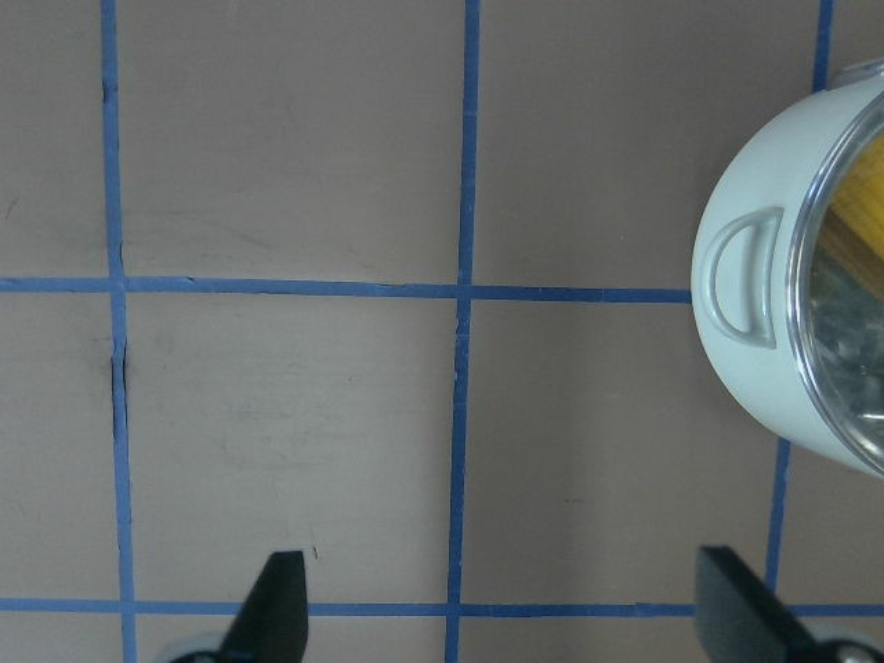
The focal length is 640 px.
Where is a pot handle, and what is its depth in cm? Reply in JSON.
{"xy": [760, 334], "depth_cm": 34.1}
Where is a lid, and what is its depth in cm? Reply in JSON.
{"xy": [836, 282], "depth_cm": 41.6}
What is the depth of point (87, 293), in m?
0.441
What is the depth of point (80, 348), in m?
0.445
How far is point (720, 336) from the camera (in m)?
0.383
